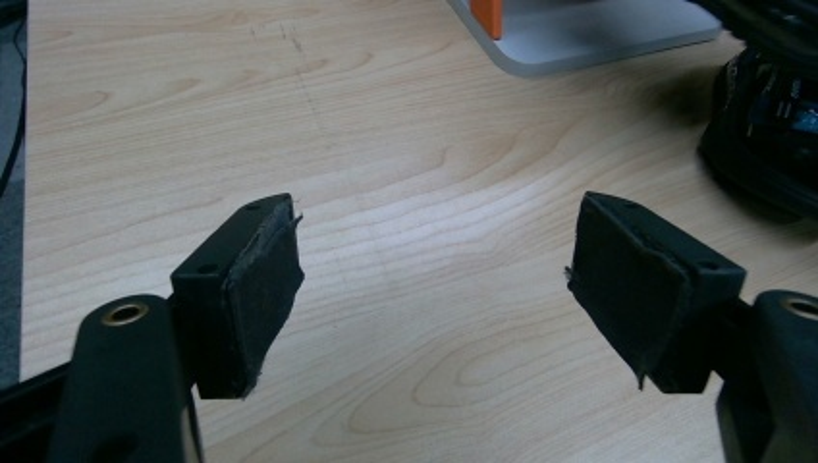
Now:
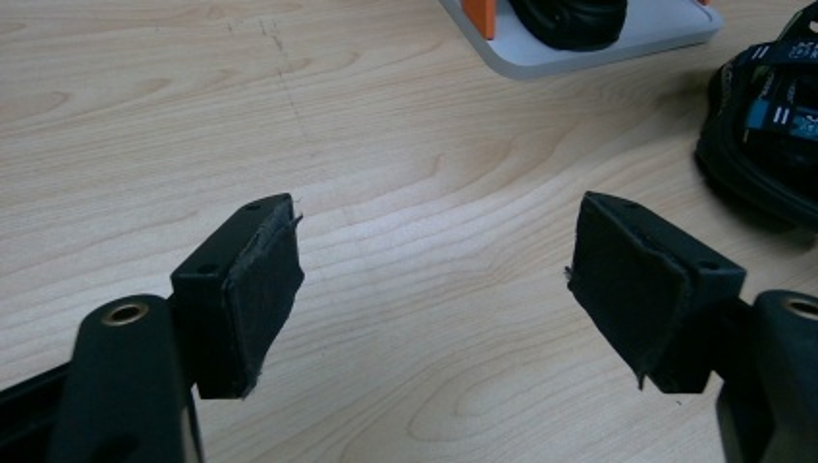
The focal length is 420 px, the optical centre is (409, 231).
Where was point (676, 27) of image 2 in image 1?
[682, 26]
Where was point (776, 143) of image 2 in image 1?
[780, 137]
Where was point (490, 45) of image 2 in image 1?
[497, 45]
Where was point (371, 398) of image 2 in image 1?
[379, 366]
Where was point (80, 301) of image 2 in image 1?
[119, 275]
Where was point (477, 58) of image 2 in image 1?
[485, 58]
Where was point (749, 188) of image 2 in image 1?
[749, 177]
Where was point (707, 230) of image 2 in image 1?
[708, 219]
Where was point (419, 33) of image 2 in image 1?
[430, 35]
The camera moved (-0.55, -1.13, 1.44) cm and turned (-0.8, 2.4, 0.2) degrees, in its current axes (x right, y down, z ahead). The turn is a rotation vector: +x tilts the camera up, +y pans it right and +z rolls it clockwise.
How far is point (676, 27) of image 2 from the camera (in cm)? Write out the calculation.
Match in image 1: (682, 26)
Lens distortion: small
Corrected for the turn = (682, 26) rotated by (0.8, -2.4, -0.2) degrees = (659, 23)
Parallax in x = 659 - 676 = -17 px
Pixels from centre = 659 - 409 = 250 px
Depth = (focal length × move right - pixels from centre × move ahead) / parallax = (420 × (-0.55) - 250 × 1.44) / (-17) = (-231 - 360) / (-17) = -591 / (-17) = 34.8 cm
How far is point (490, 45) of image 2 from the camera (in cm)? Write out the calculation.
Match in image 1: (497, 45)
Lens distortion: small
Corrected for the turn = (497, 45) rotated by (0.8, -2.4, -0.2) degrees = (479, 39)
Parallax in x = 479 - 490 = -11 px
Pixels from centre = 479 - 409 = 70 px
Depth = (focal length × move right - pixels from centre × move ahead) / parallax = (420 × (-0.55) - 70 × 1.44) / (-11) = (-231 - 100.8) / (-11) = -331.8 / (-11) = 30.2 cm
